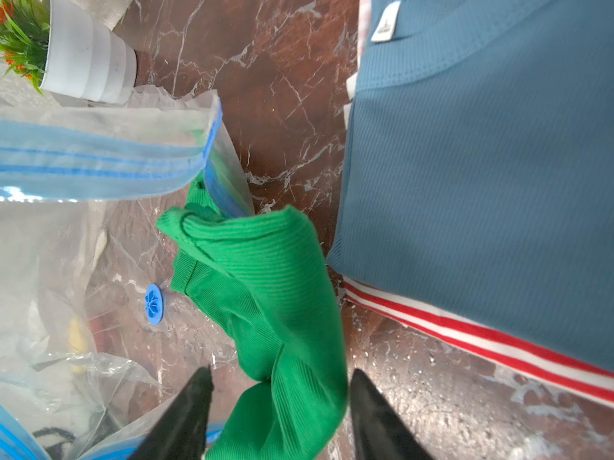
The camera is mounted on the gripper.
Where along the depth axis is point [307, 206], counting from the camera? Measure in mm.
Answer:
215
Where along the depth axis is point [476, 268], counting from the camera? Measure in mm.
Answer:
118
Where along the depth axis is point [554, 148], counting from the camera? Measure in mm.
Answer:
106
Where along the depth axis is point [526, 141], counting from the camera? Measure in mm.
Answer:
109
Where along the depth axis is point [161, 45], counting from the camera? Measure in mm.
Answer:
363
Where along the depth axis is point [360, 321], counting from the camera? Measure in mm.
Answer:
189
